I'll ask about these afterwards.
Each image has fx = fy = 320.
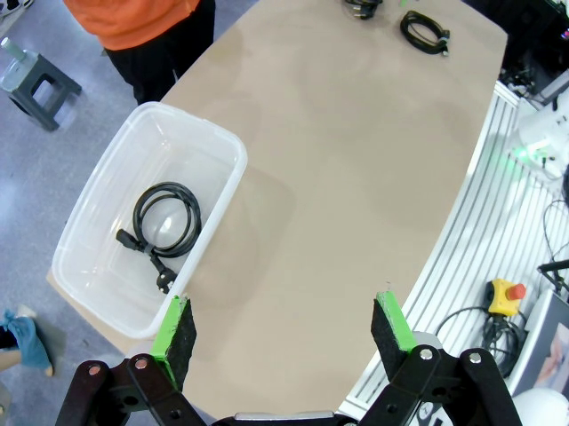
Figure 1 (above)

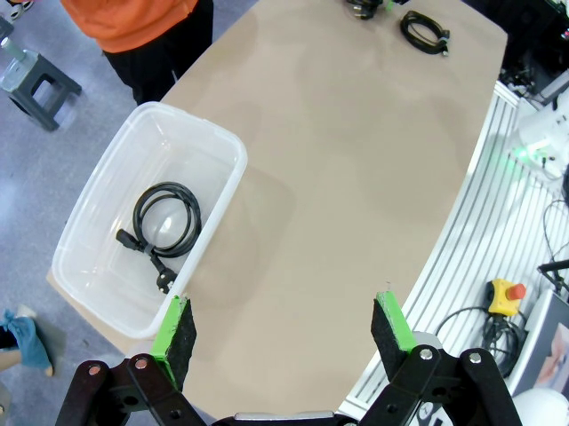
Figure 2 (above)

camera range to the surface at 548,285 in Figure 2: 68.6 centimetres
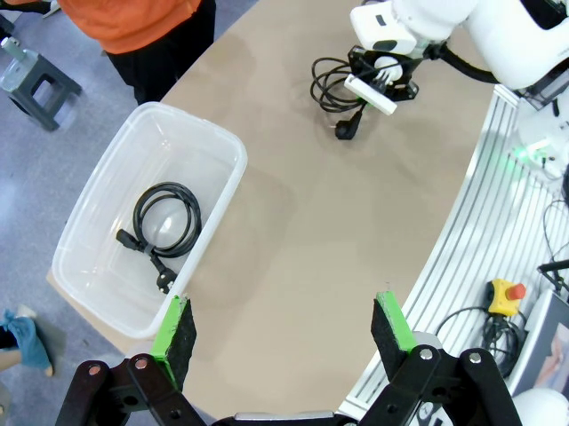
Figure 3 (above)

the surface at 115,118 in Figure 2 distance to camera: 155.4 centimetres
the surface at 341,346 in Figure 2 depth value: 51.2 centimetres
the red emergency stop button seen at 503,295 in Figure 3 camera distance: 61.5 centimetres
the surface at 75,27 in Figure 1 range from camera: 171.2 centimetres
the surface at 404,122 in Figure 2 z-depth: 59.6 centimetres
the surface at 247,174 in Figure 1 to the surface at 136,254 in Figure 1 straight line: 24.3 centimetres
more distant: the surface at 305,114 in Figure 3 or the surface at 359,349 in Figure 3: The surface at 305,114 in Figure 3
